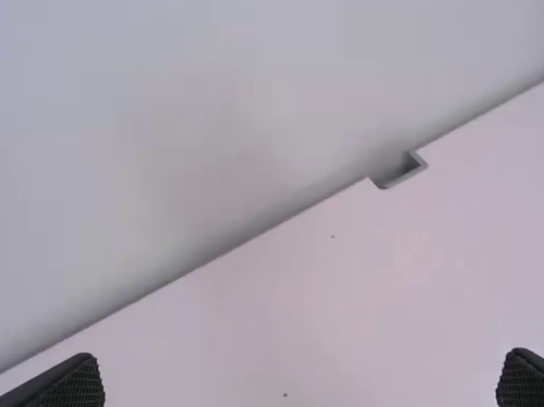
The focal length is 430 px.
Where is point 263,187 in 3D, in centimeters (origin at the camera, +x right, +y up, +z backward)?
(-0.9, 1.8, -49.2)

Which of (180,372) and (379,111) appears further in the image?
(379,111)

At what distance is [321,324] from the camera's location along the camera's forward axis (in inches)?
16.12

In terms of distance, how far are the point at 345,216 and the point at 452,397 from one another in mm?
220

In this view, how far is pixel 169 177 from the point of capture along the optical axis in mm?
436

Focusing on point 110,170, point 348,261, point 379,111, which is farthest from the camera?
point 379,111

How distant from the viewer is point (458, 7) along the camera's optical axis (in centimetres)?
43.1

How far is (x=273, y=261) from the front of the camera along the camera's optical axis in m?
0.474

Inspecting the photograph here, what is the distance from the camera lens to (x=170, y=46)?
356mm

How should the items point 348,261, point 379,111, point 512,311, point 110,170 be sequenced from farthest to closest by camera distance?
1. point 379,111
2. point 348,261
3. point 110,170
4. point 512,311

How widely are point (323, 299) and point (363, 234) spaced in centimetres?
8.8

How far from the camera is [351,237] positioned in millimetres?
463

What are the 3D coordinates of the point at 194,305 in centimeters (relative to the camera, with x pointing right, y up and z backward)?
(-8.4, -11.2, -46.7)

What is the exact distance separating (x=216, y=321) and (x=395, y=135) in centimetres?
30.2

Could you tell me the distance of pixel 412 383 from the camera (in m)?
0.350

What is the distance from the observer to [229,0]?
35.0cm

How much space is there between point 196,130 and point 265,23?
0.378 feet

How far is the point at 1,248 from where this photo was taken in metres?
0.415

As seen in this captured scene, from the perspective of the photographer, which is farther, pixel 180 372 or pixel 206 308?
pixel 206 308

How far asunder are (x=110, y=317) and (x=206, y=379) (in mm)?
151

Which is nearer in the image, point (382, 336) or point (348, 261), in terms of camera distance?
point (382, 336)

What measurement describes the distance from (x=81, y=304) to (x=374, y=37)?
434 mm

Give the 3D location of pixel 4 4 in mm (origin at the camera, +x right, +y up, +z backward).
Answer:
(-179, 134, -302)
